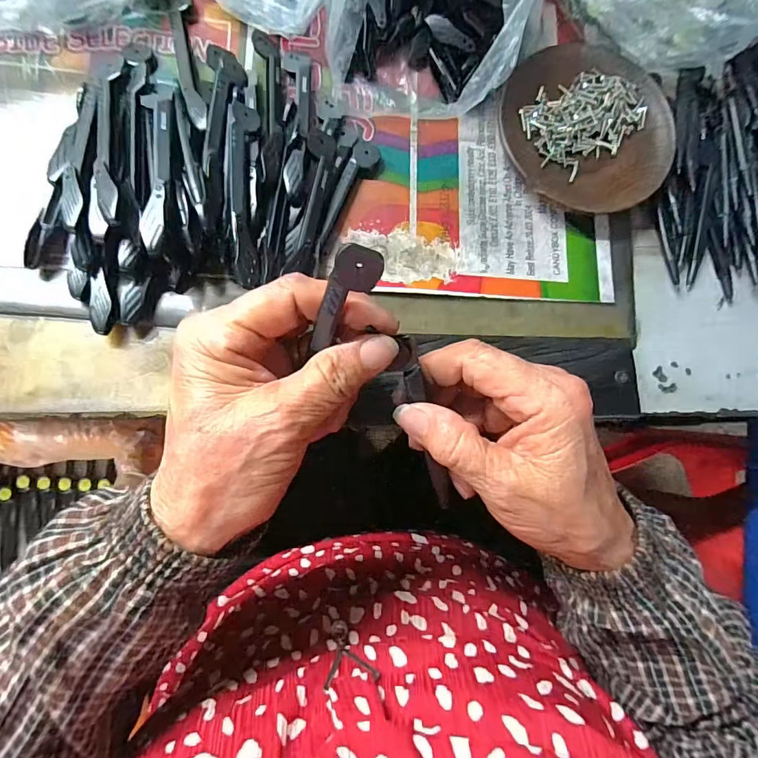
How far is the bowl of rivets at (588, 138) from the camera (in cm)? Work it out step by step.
Edges: (500, 127), (675, 128)
True span ≈ 11.4 cm
Span in the image = √((675 − 500)² + (128 − 127)²) = 175 px
Focal length ≈ 430 px
Distance from the camera = focal length × true span ÷ span in the image = 430 × 11.4 ÷ 175 = 28.0 cm
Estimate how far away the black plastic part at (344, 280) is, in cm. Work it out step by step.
Edges: (350, 243), (312, 355)
True span ≈ 4.4 cm
Span in the image = √((350 − 312)² + (355 − 243)²) = 118 px
Distance from the camera = focal length × true span ÷ span in the image = 430 × 4.4 ÷ 118 = 16.0 cm
